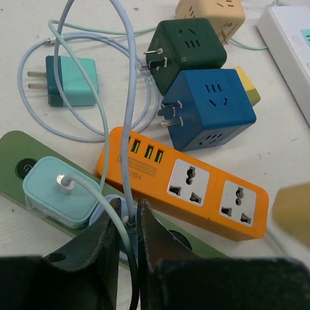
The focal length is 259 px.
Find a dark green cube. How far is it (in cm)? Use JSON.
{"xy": [184, 46], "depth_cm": 23.9}
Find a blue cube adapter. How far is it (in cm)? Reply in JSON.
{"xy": [210, 106], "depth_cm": 22.0}
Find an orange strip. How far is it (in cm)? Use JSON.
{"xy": [193, 186], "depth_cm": 22.1}
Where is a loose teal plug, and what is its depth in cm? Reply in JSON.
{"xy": [71, 80], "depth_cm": 22.7}
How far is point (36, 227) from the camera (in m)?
0.20
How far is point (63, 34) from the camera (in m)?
0.27
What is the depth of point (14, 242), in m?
0.20
